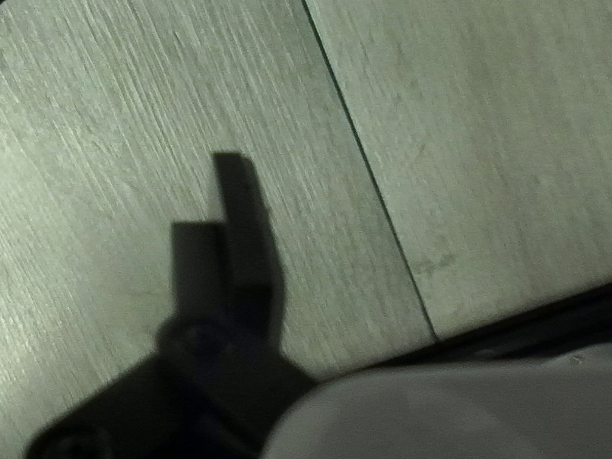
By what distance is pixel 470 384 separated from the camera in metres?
0.087

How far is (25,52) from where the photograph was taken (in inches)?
15.54

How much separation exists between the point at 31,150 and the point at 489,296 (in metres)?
0.264

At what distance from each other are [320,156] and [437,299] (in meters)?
0.109

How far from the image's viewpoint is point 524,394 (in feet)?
0.286

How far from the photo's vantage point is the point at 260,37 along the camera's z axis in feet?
1.334

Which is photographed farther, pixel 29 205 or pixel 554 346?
pixel 554 346

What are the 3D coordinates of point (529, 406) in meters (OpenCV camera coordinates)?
(0.021, 0.017, 0.086)

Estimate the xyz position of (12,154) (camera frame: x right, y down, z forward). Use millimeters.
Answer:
(-155, -39, 416)

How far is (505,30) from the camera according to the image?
1.380 ft

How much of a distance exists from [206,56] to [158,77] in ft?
0.087

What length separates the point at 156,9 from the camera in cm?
39.4

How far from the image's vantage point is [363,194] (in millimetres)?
449

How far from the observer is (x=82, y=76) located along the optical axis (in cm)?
40.4

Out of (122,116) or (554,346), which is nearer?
(122,116)

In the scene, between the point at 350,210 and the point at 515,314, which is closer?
the point at 350,210

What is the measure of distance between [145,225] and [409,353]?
169mm

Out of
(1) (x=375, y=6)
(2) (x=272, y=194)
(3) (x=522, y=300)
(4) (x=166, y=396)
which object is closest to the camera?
(4) (x=166, y=396)

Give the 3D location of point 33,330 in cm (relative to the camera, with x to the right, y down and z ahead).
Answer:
(-15.7, 6.0, 46.1)

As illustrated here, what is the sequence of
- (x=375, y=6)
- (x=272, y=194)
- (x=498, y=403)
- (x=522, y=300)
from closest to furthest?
(x=498, y=403), (x=375, y=6), (x=272, y=194), (x=522, y=300)

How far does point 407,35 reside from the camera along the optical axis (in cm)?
41.5

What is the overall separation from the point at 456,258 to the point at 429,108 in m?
0.088

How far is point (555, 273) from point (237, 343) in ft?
1.310
